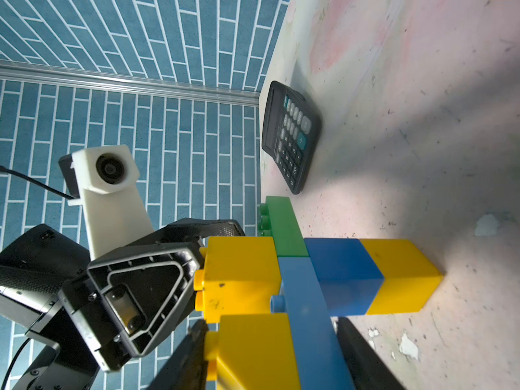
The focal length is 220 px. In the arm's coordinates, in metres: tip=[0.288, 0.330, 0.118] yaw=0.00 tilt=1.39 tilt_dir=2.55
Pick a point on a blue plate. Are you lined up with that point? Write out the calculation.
Blue plate: pixel (310, 324)
Spot straight below the gripper: (466, 310)
Error right in the image ≈ 0.014 m (as if seen from straight overhead; perspective puts the point's pixel left of the landing spot)
Error up in the image ≈ 0.005 m (as if seen from straight overhead; perspective puts the point's pixel below the landing spot)
Image right, in the arm's axes = (cos(yaw), sin(yaw)) = (cos(0.00), sin(0.00)) = (1.000, 0.000)
Image up, in the arm's axes = (-sin(yaw), cos(yaw)) = (0.000, 1.000)
Move = error right × image right + error up × image up = 0.014 × (1.000, 0.000) + 0.005 × (0.000, 1.000) = (0.014, 0.005) m
New position = tip + move = (0.288, 0.330) + (0.014, 0.005) = (0.302, 0.335) m
Distance to move = √(0.014² + 0.005²) = 0.015 m
Lined up (within 0.02 m)? 0.015 < 0.02, so yes
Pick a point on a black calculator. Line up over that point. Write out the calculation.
Black calculator: pixel (291, 134)
Spot straight below the gripper: (466, 310)
Error right in the image ≈ -0.206 m
Error up in the image ≈ 0.173 m
Image right, in the arm's axes = (cos(yaw), sin(yaw)) = (cos(0.00), sin(0.00)) = (1.000, 0.000)
Image up, in the arm's axes = (-sin(yaw), cos(yaw)) = (0.000, 1.000)
Move = error right × image right + error up × image up = -0.206 × (1.000, 0.000) + 0.173 × (0.000, 1.000) = (-0.206, 0.173) m
New position = tip + move = (0.288, 0.330) + (-0.206, 0.173) = (0.082, 0.503) m
Distance to move = √((-0.206)² + 0.173²) = 0.269 m
Lined up before the move (within 0.02 m)? 0.269 ≥ 0.02, so no
